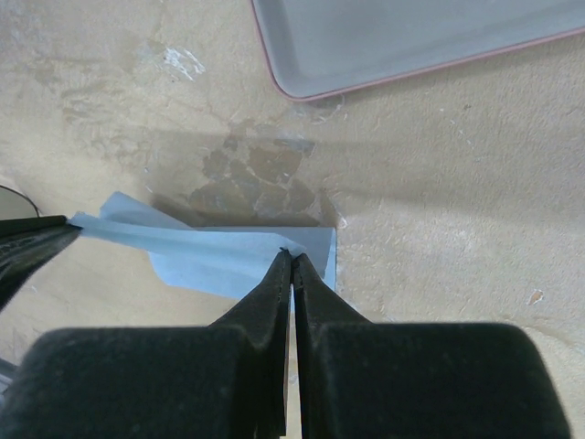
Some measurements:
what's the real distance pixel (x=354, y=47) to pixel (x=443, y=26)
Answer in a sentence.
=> The actual distance between pixel (x=354, y=47) and pixel (x=443, y=26) is close to 35 mm.
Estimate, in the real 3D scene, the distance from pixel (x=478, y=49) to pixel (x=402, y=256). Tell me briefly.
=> The Euclidean distance from pixel (x=478, y=49) to pixel (x=402, y=256) measures 97 mm.
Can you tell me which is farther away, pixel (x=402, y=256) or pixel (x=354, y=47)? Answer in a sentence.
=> Depth comparison of pixel (x=402, y=256) and pixel (x=354, y=47): the farther is pixel (x=402, y=256).
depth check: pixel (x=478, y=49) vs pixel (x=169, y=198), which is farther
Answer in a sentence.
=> Comparing how far pixel (x=478, y=49) and pixel (x=169, y=198) are from the camera, the farther is pixel (x=169, y=198).
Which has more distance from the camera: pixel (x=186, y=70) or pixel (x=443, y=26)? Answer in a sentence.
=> In terms of distance to the camera, between pixel (x=443, y=26) and pixel (x=186, y=70) the larger belongs to pixel (x=186, y=70).
